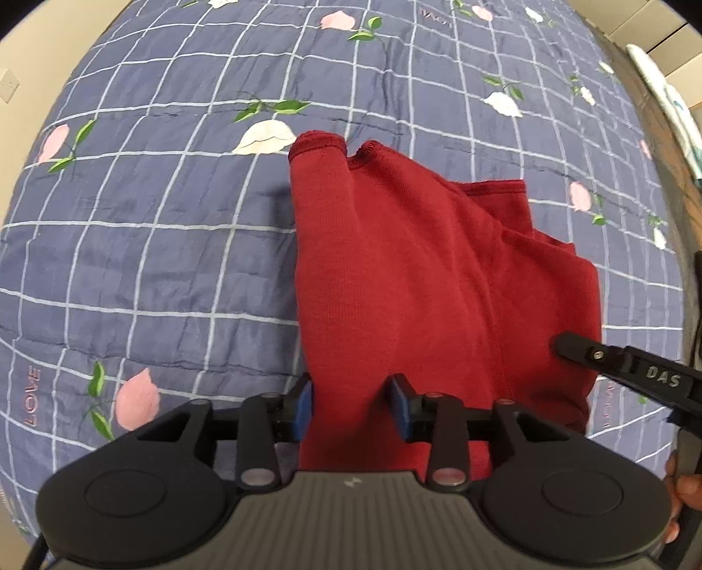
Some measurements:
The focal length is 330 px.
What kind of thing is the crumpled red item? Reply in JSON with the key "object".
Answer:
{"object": "garment"}
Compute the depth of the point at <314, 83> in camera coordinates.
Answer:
10.1 in
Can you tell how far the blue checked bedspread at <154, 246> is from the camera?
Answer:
8.3 in
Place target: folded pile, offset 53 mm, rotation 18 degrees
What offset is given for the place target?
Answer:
The offset given is 53 mm.
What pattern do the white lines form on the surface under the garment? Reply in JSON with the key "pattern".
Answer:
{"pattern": "grid"}
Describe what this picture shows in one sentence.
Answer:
A black two-jawed gripper is positioned over a crumpled red garment lying on a blue bedspread with white lines and floral designs.
